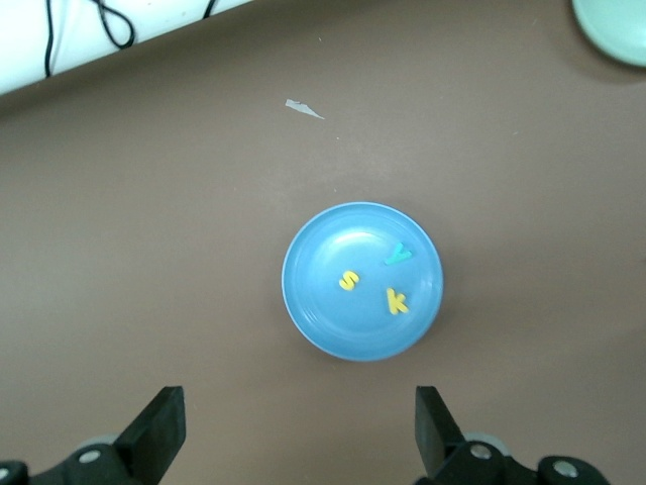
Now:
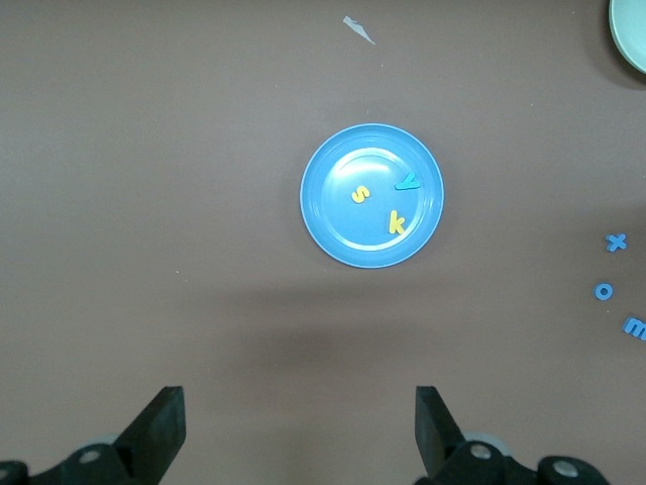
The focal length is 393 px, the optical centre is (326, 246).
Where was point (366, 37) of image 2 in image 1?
[314, 114]
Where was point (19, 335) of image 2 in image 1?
out of view
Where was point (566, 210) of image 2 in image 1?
[592, 240]
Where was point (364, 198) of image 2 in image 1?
[354, 283]
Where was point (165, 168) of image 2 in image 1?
[146, 297]
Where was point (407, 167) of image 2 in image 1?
[392, 238]
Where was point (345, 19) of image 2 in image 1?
[287, 103]
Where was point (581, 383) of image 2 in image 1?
out of view
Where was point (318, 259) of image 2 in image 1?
[321, 356]
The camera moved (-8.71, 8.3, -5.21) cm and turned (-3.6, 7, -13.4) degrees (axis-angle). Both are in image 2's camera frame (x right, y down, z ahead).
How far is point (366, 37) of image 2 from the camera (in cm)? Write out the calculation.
Match in image 1: (314, 114)
Lens distortion: small
With the camera's turn undone = (314, 114) rotated by (3.6, -7, 13.4) degrees = (300, 80)
Parallax in x = 300 - 366 = -66 px
Pixels from centre = 300 - 326 = -26 px
Depth = (focal length * move right - pixels from centre * move ahead) / parallax = (393 * (-8.71) - (-26) * (-5.21)) / (-66) = (-3423.03 - 135.46) / (-66) = -3558.49 / (-66) = 53.9 cm
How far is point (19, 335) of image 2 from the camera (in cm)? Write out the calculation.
Match in image 1: out of view, so can't triangulate
Estimated depth: about 58.5 cm
